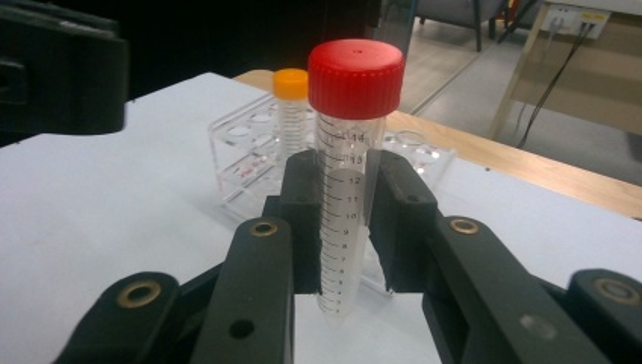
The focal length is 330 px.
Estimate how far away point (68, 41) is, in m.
0.07
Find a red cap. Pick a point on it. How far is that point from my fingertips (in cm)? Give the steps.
Where the fingertips would meet: pixel (346, 201), depth ~ 11.2 cm
Red cap: pixel (355, 65), depth ~ 6.3 cm
Ahead = object depth - fingertip depth = 6.3 - 11.2 = -4.9 cm
Right of the fingertips ~ -0.2 cm
Down from the fingertips ~ -2.9 cm
Distance = sqrt(ahead**2 + right**2 + down**2) = sqrt((-4.9)**2 + (-0.2)**2 + (-2.9)**2) = 5.7 cm
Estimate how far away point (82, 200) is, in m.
0.27
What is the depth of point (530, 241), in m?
0.26
